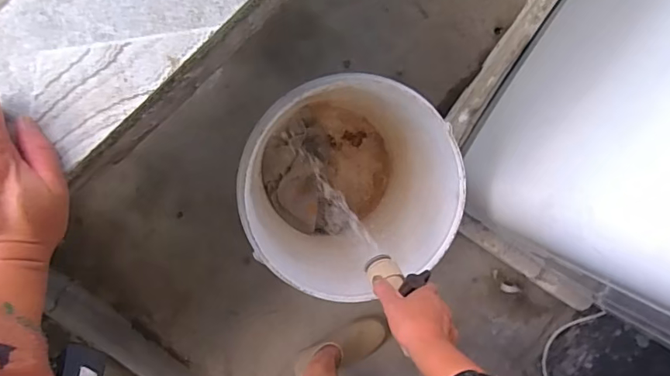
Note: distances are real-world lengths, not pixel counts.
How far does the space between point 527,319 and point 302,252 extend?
59.8cm

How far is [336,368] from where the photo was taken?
996 millimetres

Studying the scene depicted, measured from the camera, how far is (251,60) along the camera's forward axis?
0.967 m

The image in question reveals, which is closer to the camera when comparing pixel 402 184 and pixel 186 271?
pixel 402 184

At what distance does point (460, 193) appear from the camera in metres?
0.677

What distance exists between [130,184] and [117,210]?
2.47 inches

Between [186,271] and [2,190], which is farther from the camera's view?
[186,271]

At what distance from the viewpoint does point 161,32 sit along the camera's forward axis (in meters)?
0.332

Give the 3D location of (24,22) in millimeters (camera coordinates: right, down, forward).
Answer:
(-210, -111, 321)

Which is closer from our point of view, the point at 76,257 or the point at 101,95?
the point at 101,95

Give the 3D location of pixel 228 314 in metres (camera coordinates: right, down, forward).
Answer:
(-0.243, 0.288, 1.058)

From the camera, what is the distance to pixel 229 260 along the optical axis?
103.4 centimetres

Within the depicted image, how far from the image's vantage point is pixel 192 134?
38.65 inches

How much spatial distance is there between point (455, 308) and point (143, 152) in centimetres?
76.3

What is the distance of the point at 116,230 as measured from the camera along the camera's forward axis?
0.982m

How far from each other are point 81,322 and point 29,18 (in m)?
0.865

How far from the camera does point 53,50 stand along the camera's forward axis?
0.324 meters

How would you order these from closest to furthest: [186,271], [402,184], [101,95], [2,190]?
[2,190] < [101,95] < [402,184] < [186,271]

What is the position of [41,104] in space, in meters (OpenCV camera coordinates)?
(-0.204, -0.058, 0.328)

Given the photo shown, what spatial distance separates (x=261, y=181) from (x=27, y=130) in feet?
2.143

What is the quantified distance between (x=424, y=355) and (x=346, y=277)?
0.300 metres

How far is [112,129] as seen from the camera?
335mm

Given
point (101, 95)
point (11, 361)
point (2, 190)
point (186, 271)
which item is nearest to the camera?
point (11, 361)
